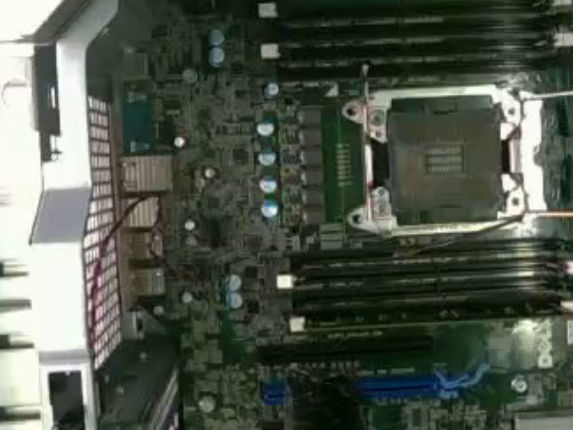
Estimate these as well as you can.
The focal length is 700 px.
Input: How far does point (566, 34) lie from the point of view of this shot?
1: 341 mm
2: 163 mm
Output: 1
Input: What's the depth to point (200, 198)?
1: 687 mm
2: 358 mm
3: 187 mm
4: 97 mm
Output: 2
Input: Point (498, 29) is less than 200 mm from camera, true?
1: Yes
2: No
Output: 2
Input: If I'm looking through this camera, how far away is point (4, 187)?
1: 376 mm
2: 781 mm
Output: 1
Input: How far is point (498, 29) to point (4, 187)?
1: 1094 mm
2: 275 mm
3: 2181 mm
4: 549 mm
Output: 2
